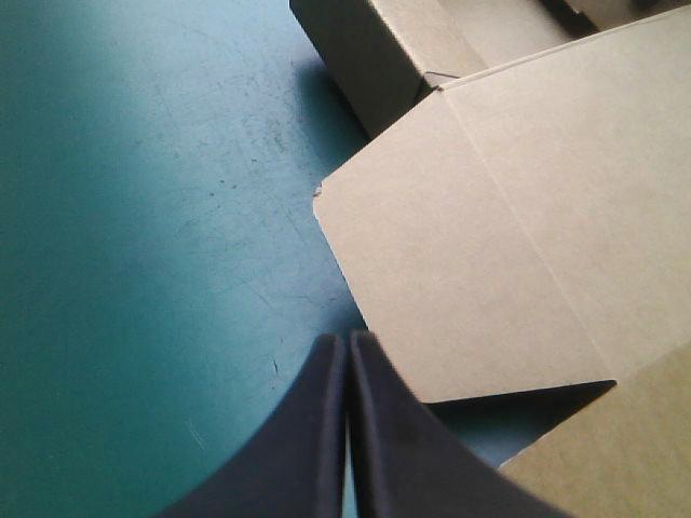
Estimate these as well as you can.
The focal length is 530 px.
The distance between the lens and the cover located at 443,237 is 9.6 inches.
Seen from the camera, the surface at 251,408 lies at a depth of 11.7 inches.
The surface at 569,369 and the surface at 218,335 differ in depth, and the closer of them is the surface at 569,369.
From the lens, the surface at 425,328 is about 9.2 inches away.
Seen from the camera, of the surface at 567,198 and the surface at 52,377 the further one is the surface at 52,377.
The estimated depth of the surface at 225,413 from the camera is 11.6 inches.
